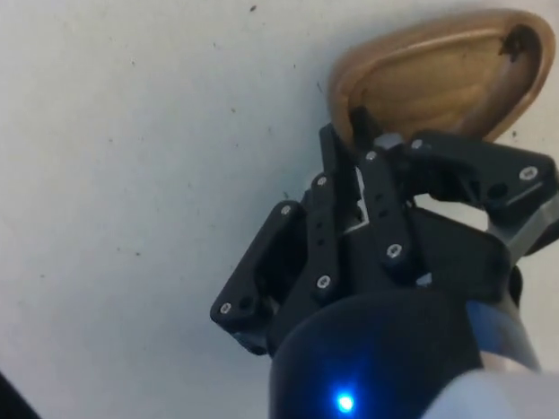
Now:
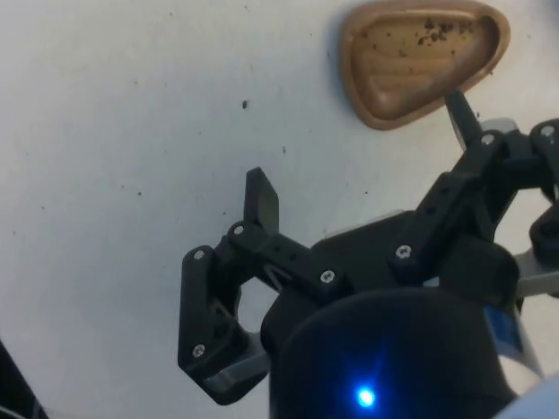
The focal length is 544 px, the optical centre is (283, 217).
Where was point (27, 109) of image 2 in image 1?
[4, 179]
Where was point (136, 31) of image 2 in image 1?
[98, 85]
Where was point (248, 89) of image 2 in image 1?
[234, 134]
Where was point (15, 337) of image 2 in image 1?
[44, 401]
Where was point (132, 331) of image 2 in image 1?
[158, 390]
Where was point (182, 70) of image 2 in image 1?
[156, 121]
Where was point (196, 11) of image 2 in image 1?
[157, 55]
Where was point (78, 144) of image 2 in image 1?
[63, 210]
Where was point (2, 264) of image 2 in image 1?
[15, 332]
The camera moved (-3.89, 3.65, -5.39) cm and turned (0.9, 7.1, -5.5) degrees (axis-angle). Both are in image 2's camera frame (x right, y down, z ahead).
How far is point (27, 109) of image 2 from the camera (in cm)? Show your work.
Match in image 1: (4, 179)
Lens distortion: small
Without the rotation = (4, 179) rotated by (-0.9, -7.1, 5.5) degrees = (-82, 153)
Parallax in x = -82 − 27 = -109 px
Pixels from centre = -82 − 283 = -365 px
Depth = (focal length × move right − pixels from centre × move ahead) / parallax = (544 × (-3.89) − (-365) × (-5.39)) / (-109) = (-2116.16 − 1967.35) / (-109) = -4083.51 / (-109) = 37.5 cm
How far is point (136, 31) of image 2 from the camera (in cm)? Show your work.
Match in image 1: (98, 85)
Lens distortion: small
Without the rotation = (98, 85) rotated by (-0.9, -7.1, 5.5) degrees = (34, 66)
Parallax in x = 34 − 136 = -102 px
Pixels from centre = 34 − 283 = -249 px
Depth = (focal length × move right − pixels from centre × move ahead) / parallax = (544 × (-3.89) − (-249) × (-5.39)) / (-102) = (-2116.16 − 1342.11) / (-102) = -3458.27 / (-102) = 33.9 cm
